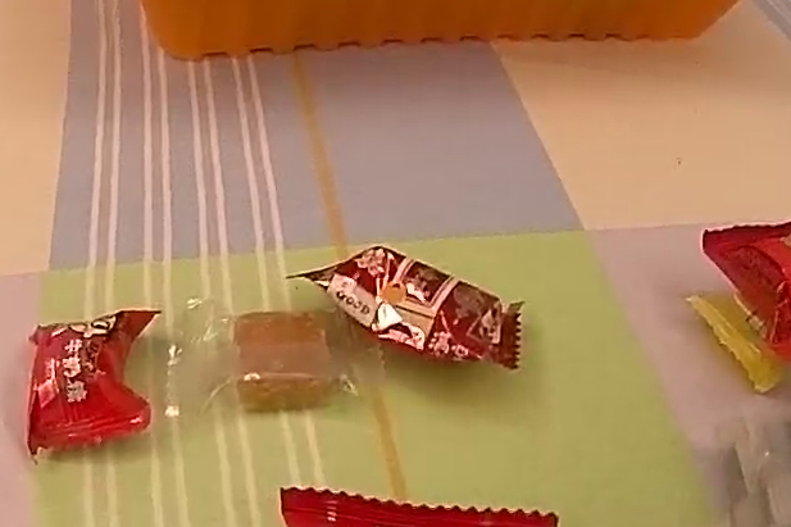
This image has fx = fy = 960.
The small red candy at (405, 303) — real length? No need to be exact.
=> 2 inches
